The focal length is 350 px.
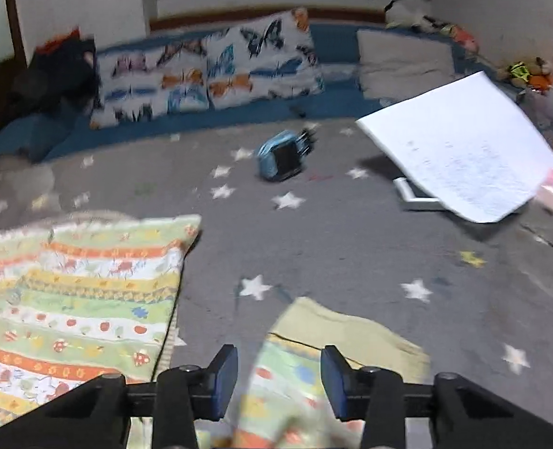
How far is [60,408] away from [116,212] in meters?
0.320

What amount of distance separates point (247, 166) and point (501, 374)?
342mm

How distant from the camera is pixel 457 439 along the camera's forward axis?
0.052 meters

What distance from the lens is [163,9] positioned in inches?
79.13

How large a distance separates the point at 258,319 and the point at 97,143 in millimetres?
1417

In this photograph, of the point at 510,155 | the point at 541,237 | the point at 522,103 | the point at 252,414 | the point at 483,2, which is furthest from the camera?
the point at 483,2

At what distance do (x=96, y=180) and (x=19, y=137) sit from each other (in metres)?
1.125

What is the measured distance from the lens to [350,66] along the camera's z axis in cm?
182.8

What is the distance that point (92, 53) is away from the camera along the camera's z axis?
1574 millimetres

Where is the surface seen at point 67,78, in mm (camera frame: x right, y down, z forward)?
(-985, -728, 1368)

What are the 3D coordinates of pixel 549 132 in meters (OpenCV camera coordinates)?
(1.227, -0.465, 1.207)

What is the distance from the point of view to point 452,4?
6.585ft

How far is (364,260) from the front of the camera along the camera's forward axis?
0.931 feet

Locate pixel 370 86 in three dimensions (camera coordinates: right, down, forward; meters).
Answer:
(0.508, -0.767, 1.783)

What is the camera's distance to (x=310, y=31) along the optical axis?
1.713m

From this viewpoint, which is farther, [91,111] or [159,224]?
[91,111]

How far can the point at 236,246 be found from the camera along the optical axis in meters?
0.302

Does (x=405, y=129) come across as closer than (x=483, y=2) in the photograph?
Yes

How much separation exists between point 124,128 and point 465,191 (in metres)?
1.485

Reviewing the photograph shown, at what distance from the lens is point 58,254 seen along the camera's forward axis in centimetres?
30.0

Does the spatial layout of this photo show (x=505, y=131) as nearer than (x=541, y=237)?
No

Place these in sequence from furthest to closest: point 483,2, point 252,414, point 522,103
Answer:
point 483,2
point 522,103
point 252,414

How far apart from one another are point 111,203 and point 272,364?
272 millimetres
